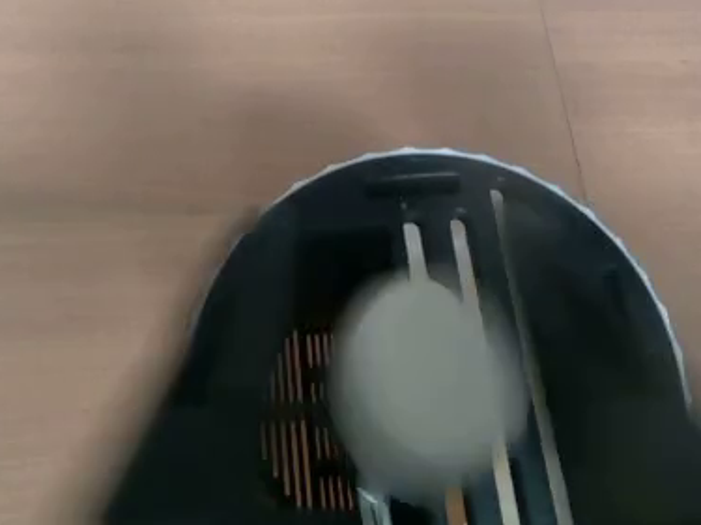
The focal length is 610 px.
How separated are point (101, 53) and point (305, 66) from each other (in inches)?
5.90

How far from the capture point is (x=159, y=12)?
456 millimetres

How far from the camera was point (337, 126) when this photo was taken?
0.44 meters

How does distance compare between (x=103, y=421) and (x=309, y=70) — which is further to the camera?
(x=309, y=70)

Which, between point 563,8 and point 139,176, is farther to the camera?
point 563,8

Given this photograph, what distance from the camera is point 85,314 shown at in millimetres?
372

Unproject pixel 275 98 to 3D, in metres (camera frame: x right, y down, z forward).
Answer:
(-0.054, -0.121, 0.440)

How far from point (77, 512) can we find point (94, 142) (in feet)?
0.77

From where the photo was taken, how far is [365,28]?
0.47m

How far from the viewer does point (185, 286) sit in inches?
15.18

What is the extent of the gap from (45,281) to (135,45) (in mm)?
188

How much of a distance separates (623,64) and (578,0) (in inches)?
2.70

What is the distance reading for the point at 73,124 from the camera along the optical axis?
415 mm

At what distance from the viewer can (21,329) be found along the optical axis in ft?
1.20

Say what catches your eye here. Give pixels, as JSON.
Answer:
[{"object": "pale utensil", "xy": [425, 370]}]

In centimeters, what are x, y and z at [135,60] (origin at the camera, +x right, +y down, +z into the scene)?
(-15.7, -14.8, 43.8)

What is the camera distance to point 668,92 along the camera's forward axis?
1.592 feet
